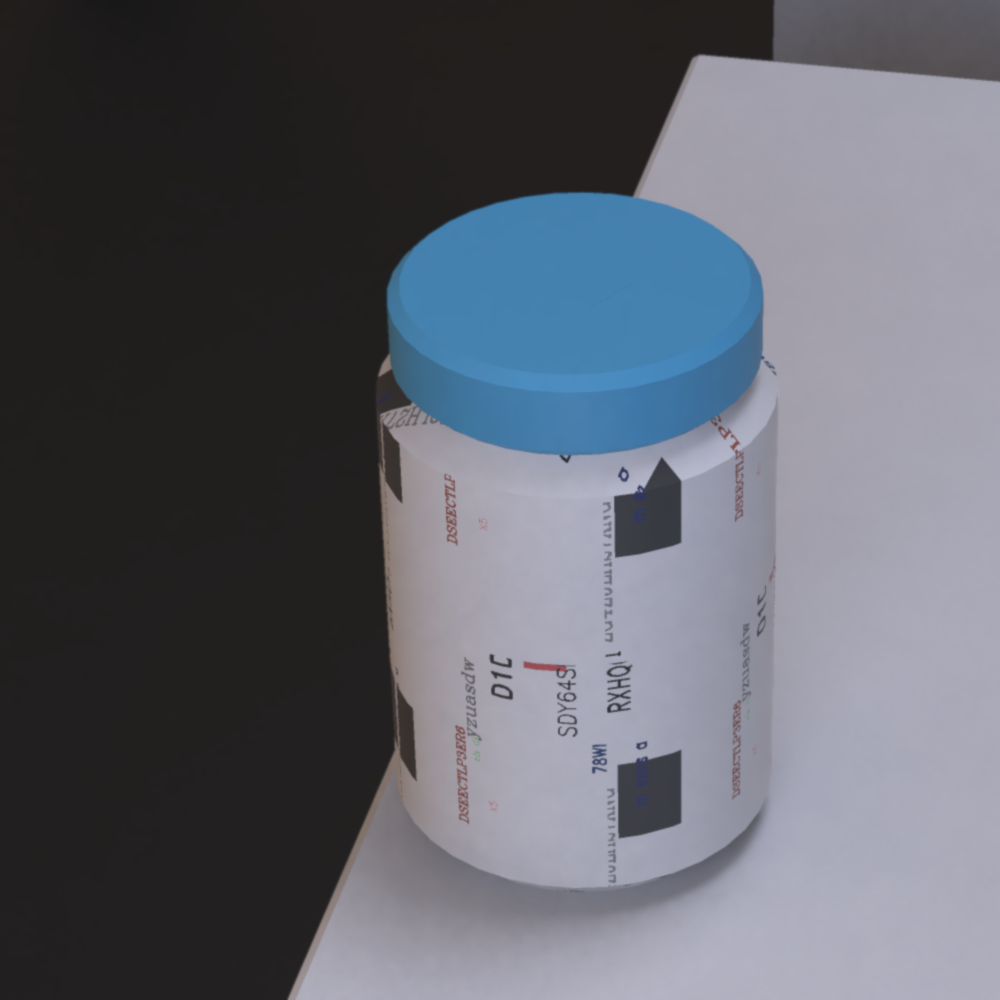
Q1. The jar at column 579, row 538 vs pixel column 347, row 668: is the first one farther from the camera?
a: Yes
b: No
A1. b: No

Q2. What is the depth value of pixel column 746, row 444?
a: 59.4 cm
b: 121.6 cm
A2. a: 59.4 cm

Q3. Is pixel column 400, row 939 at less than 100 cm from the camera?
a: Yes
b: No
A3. a: Yes

